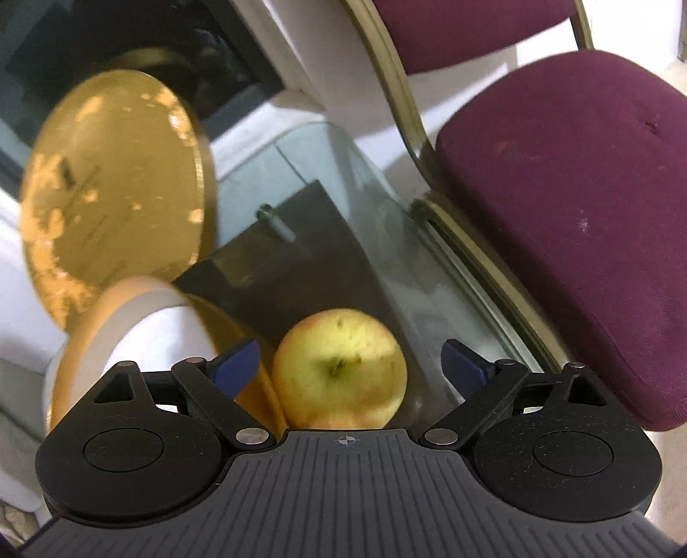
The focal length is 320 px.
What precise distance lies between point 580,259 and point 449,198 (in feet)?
0.468

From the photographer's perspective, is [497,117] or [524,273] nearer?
[524,273]

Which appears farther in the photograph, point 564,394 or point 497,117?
point 497,117

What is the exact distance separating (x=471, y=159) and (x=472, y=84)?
0.604 ft

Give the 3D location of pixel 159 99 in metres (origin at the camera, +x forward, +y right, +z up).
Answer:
(0.261, -0.206, 0.188)

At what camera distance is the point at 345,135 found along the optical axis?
0.399 m

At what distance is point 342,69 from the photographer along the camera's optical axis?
13.64 inches

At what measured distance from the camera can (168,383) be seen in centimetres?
7.8

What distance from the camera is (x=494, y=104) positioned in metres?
0.279

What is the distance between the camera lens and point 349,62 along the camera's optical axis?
1.108ft

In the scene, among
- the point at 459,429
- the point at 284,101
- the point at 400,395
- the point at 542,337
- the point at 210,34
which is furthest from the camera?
the point at 284,101

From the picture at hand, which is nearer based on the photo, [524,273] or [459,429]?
[459,429]

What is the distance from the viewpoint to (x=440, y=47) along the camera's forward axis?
265 mm

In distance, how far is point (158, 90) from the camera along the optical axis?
0.850 ft

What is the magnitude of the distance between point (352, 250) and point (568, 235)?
0.205 meters

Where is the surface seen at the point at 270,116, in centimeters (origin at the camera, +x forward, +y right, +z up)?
(44.7, -12.7, 24.7)

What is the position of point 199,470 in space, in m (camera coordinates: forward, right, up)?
(0.046, -0.028, -0.036)

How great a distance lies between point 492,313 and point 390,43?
0.267 meters

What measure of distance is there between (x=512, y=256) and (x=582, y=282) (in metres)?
0.064

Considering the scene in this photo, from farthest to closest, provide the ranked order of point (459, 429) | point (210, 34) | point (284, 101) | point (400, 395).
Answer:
point (284, 101)
point (210, 34)
point (400, 395)
point (459, 429)

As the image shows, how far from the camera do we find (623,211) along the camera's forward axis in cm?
18.6

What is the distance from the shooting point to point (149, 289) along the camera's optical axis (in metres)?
0.254

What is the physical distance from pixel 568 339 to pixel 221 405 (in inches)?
9.19
